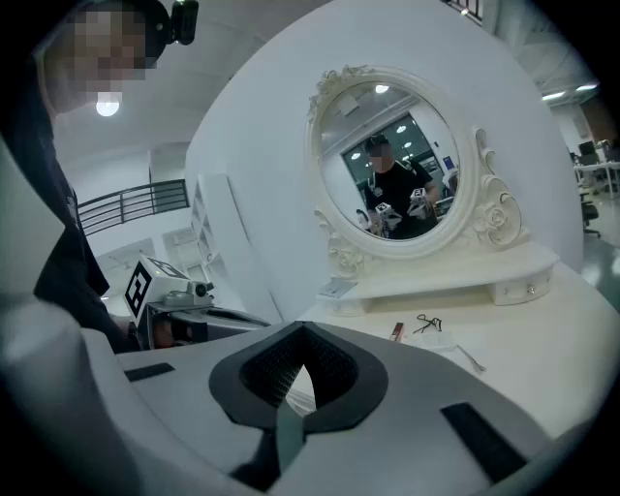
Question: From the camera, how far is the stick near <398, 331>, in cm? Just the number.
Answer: 30.1

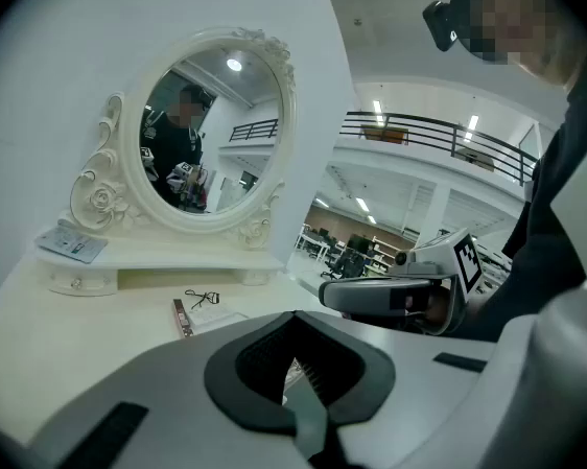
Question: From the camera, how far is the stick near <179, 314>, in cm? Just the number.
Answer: 26.7

